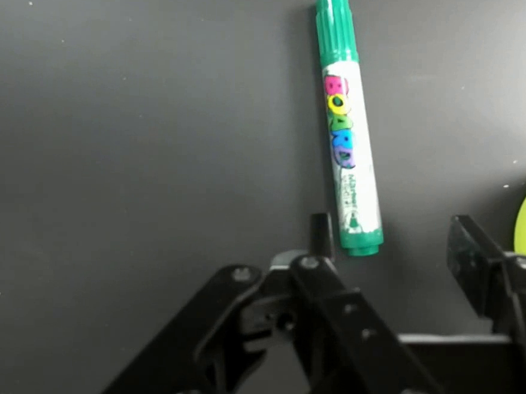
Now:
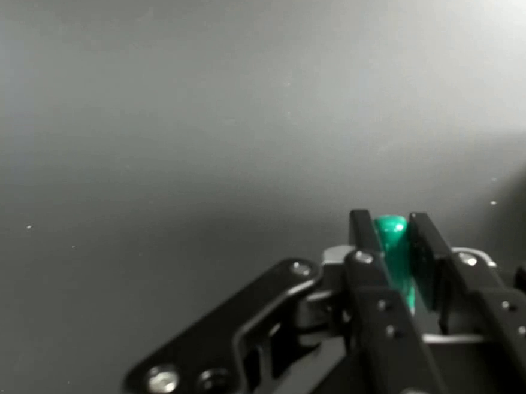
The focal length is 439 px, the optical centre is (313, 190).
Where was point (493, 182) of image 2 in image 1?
[478, 181]
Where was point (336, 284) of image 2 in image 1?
on the gripper
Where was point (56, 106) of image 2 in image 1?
out of view
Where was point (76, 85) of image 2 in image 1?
out of view
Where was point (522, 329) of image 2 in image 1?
on the gripper
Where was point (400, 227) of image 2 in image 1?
moved
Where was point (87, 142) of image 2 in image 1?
out of view
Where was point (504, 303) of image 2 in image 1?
on the gripper
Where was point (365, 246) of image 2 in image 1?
on the gripper
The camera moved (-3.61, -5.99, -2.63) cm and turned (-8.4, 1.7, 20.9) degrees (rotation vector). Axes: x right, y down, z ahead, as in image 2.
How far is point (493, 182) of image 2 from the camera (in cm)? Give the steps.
In image 1: (478, 181)
Lens distortion: small
Without the rotation = (478, 181) rotated by (8.4, -1.7, -20.9) degrees = (441, 61)
Shift in y = 61 - 182 = -121 px
Pixels from centre = 61 - 190 = -129 px
Depth = (focal length · move down - pixels from centre · move ahead) / shift = (439 · (-5.99) - (-129) · (-2.63)) / (-121) = (-2629.61 - 339.27) / (-121) = -2968.88 / (-121) = 24.5 cm
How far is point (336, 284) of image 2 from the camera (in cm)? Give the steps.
In image 1: it moves with the camera, so can't triangulate
Depth ≈ 12.4 cm
